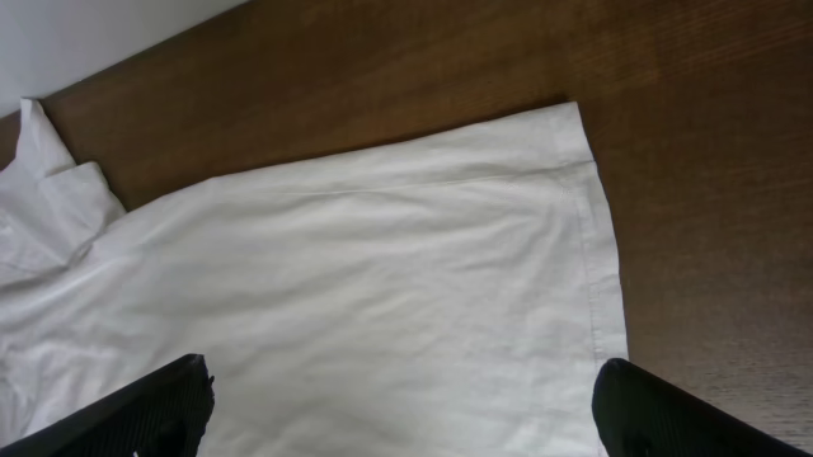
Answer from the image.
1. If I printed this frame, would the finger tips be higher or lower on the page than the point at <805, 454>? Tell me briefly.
The finger tips are higher in the frame.
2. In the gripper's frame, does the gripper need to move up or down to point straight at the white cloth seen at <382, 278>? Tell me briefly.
It's down.
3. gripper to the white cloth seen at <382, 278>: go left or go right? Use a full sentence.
Horizontally, the white cloth seen at <382, 278> is offset from the gripper to the left.
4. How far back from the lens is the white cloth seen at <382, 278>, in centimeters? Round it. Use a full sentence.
The white cloth seen at <382, 278> is at a depth of 31cm.
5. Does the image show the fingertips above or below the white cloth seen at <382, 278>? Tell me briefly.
The fingertips appear below the white cloth seen at <382, 278> in the image.
